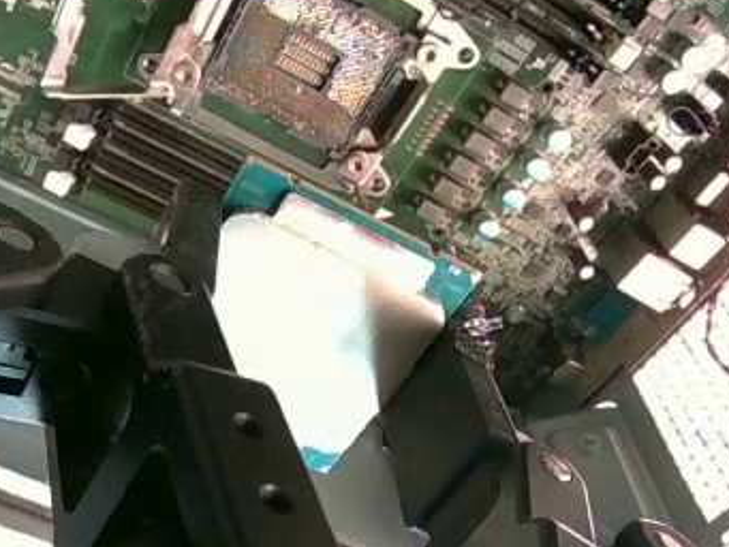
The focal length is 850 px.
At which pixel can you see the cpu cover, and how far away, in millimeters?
(116, 1), 284 millimeters

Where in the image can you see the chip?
(328,323)

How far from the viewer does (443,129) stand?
31.8 centimetres

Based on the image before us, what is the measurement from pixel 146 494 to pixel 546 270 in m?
0.283

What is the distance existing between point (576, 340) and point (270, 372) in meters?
0.239

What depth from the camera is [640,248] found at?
0.324 metres

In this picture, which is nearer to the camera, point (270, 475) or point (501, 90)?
point (270, 475)

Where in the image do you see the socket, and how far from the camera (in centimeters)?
[317, 45], 29.5 centimeters

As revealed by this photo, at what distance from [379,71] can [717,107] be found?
4.74 inches

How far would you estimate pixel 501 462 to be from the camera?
0.411ft

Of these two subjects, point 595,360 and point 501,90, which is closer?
point 501,90

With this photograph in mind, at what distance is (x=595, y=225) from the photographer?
0.342 metres

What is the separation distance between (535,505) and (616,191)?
0.803ft

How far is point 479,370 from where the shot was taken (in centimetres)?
14.5

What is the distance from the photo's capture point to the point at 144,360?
0.095 metres

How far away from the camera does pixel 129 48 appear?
0.292 metres

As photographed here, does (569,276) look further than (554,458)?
Yes

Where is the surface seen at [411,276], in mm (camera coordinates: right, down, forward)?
(8, 1, 151)

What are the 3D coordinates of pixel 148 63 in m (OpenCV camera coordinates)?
(-0.076, -0.074, 0.296)

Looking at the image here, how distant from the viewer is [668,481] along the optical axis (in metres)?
0.297
